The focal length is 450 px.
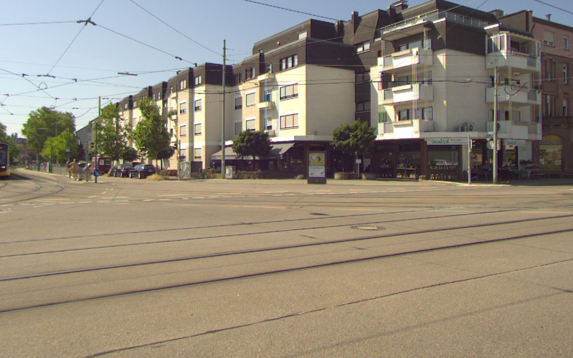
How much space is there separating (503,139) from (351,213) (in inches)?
1207

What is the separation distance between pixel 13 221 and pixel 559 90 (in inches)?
2016

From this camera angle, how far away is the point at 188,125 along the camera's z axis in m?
53.1

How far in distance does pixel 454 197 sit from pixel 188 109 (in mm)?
40124

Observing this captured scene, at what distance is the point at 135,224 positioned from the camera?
33.1ft

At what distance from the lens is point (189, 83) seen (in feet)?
173

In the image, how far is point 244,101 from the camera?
160ft

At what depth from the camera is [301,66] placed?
41.3 m

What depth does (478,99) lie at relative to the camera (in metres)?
39.6

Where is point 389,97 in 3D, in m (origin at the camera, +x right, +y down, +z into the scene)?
(8.53, -6.65, 38.81)

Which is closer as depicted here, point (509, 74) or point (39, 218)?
point (39, 218)

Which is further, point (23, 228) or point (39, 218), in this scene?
point (39, 218)

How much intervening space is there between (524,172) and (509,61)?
1062cm

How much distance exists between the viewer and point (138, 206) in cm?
1365

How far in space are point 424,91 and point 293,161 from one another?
528 inches

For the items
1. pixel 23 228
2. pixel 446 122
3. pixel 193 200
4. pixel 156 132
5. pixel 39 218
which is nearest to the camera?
pixel 23 228

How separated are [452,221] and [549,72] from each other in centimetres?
4263

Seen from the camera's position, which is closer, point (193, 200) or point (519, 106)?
point (193, 200)

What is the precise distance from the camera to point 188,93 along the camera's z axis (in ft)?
174

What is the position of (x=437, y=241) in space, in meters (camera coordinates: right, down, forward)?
(2.77, 1.10, 8.82)

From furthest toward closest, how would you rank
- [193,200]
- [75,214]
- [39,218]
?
[193,200]
[75,214]
[39,218]

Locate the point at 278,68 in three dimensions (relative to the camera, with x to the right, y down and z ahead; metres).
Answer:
(-0.80, -10.47, 44.18)

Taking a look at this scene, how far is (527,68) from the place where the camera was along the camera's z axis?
4192 cm
